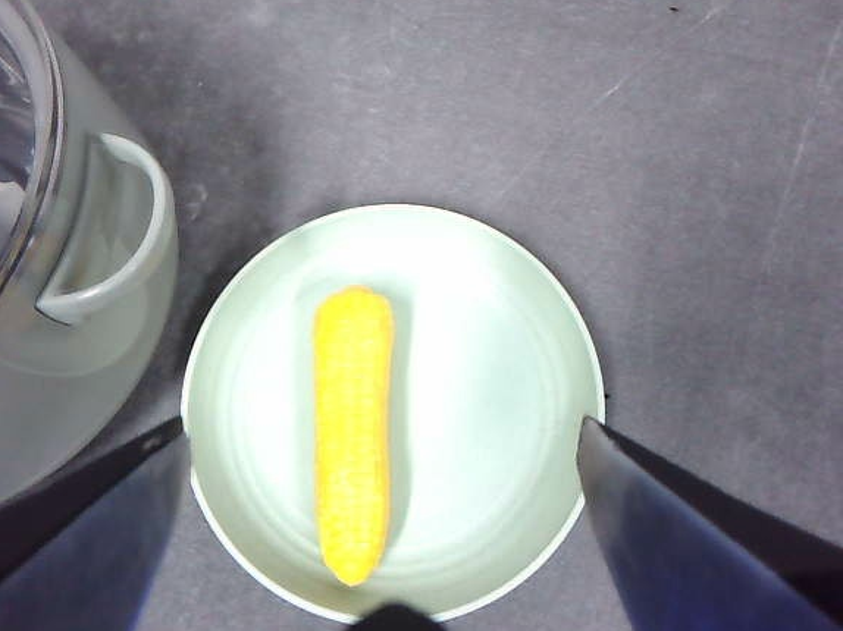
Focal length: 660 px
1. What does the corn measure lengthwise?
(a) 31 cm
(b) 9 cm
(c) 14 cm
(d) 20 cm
c
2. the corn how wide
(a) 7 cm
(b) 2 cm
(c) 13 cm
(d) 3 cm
d
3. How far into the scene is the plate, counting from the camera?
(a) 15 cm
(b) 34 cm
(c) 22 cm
b
